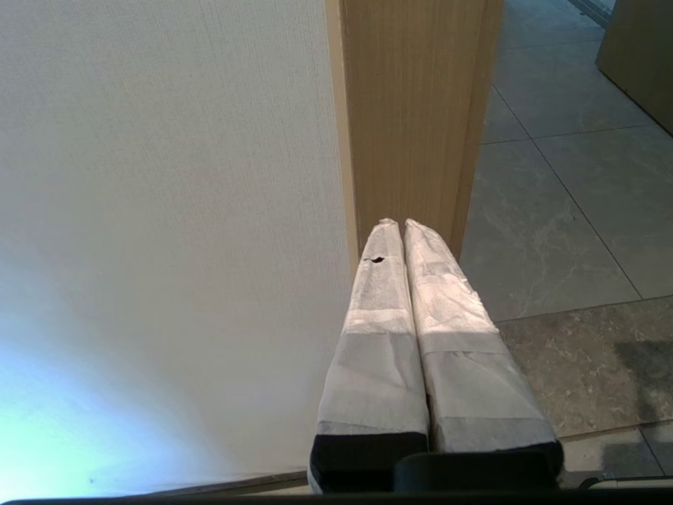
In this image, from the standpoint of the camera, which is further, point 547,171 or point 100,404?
point 547,171

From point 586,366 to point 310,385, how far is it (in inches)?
23.27

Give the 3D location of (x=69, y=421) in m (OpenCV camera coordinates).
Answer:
(-0.289, 0.184, 0.506)

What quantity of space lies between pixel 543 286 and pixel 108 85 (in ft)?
2.988

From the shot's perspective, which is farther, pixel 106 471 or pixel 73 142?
pixel 106 471

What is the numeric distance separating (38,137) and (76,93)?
0.129 ft

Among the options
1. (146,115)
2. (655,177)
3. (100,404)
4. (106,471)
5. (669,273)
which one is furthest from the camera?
(655,177)

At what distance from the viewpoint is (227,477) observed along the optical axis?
66.4 cm

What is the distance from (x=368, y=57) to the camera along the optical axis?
0.792ft

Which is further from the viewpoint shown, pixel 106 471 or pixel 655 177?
pixel 655 177

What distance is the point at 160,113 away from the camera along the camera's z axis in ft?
0.855

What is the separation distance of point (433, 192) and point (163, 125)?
0.174 m

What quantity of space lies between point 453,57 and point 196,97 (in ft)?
0.465

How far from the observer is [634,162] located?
47.66 inches

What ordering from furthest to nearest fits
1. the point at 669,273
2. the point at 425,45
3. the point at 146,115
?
the point at 669,273 > the point at 146,115 > the point at 425,45

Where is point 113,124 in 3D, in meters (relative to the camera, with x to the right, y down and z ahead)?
(-0.124, -0.072, 0.263)

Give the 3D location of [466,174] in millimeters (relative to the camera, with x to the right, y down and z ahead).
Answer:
(87, -51, 298)

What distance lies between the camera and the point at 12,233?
0.314m

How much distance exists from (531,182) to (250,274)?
40.52 inches

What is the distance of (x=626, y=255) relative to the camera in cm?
98.4

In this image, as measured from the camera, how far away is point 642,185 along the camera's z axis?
1144 mm

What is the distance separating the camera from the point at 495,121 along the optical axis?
1.401m

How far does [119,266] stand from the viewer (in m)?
0.344
